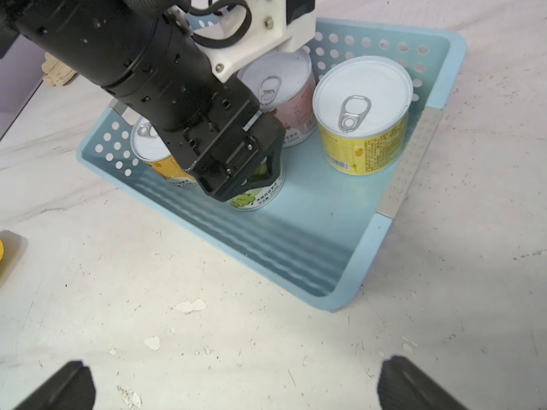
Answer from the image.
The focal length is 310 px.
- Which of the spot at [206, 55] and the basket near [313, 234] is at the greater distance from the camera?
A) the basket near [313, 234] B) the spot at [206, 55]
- A) the basket near [313, 234]
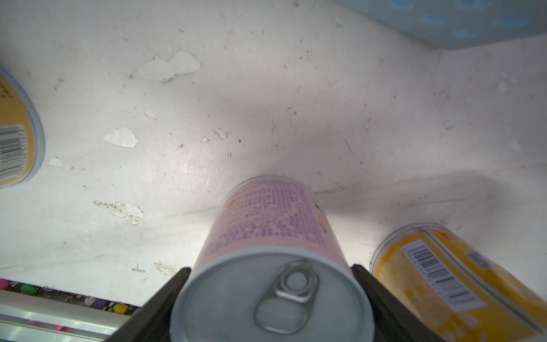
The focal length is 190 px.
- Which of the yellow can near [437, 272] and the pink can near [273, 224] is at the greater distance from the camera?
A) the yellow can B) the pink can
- A) the yellow can
